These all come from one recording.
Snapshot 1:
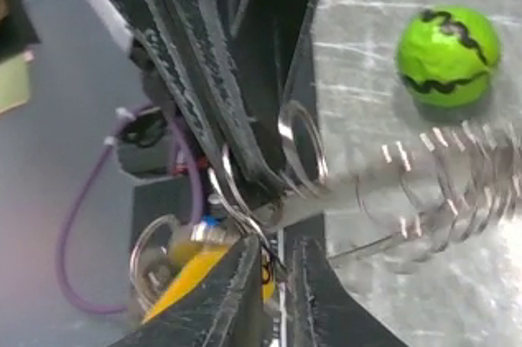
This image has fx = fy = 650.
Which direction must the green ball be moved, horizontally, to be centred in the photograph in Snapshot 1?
Left

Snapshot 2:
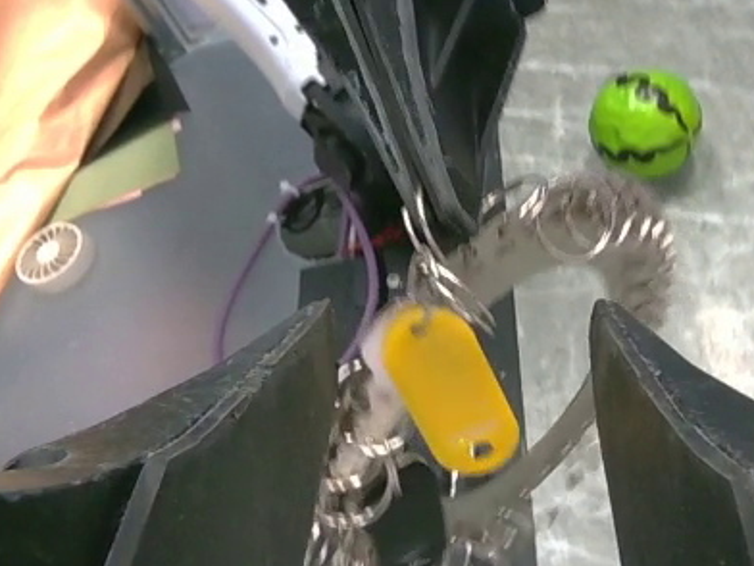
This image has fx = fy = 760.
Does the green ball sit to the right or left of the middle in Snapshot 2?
Right

